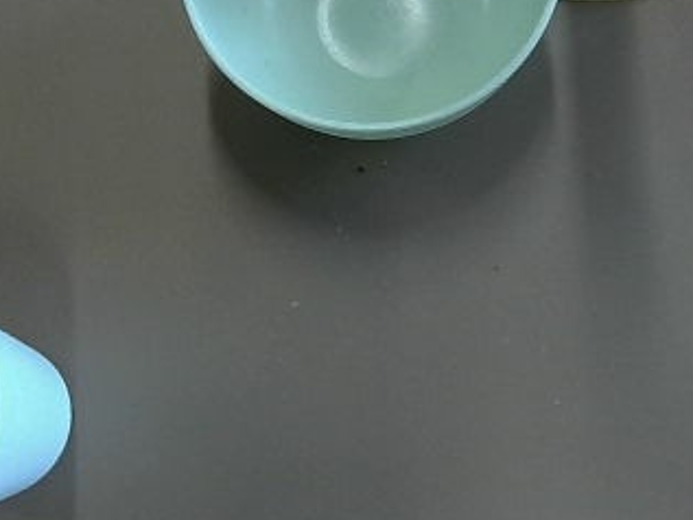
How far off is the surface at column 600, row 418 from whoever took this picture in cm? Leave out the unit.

37

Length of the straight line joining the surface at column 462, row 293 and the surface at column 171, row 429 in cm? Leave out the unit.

12

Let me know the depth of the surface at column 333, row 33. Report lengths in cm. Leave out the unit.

40

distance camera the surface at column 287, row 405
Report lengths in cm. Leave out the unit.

38

